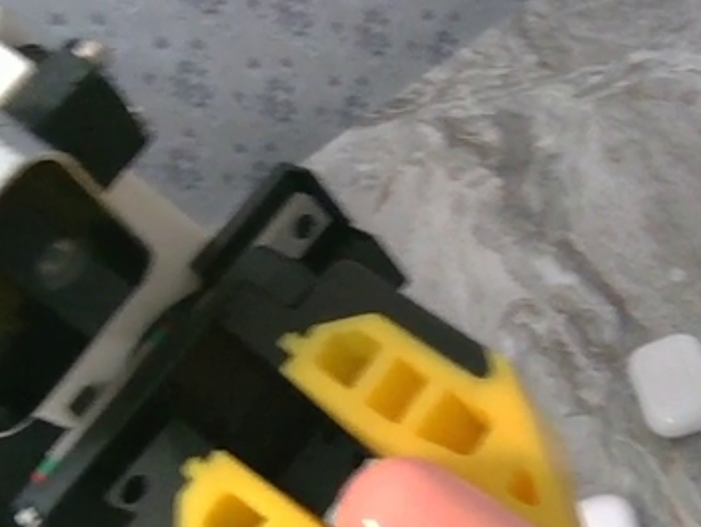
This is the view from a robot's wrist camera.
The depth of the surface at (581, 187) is 0.565 m.
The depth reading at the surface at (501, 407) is 0.135 m.
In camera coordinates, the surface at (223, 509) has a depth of 0.138 m.
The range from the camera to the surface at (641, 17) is 0.658 m.
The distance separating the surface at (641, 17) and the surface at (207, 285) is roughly 0.596 m.
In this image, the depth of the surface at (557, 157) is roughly 0.597 m.
